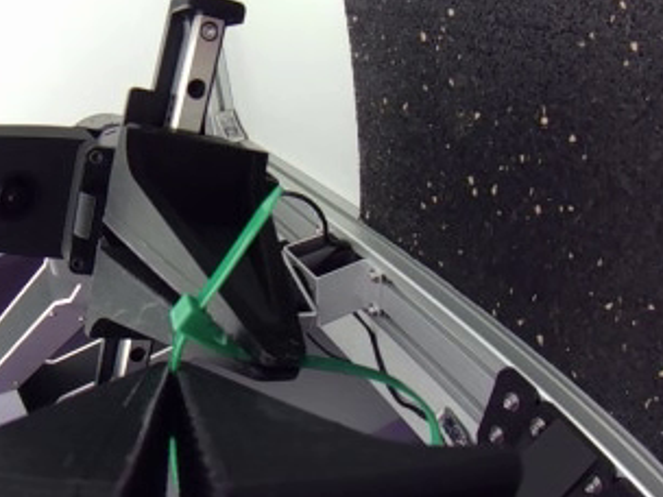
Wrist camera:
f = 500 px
[request] Check whether the distance from the camera to the spot at (585, 203) is below 17 cm. (Y/N)
[reply] N
[request] Please determine how far apart the spot at (585, 203) and the spot at (267, 70) are.
[reply] 44.7 cm
[request] Range to the spot at (186, 264)?
[reply] 11.1 cm
[request] Identify the one closer to the camera: the spot at (267, 70) or the spot at (134, 352).
[reply] The spot at (134, 352)
[request] distance from camera to the spot at (507, 393)?
[reply] 33.1 cm
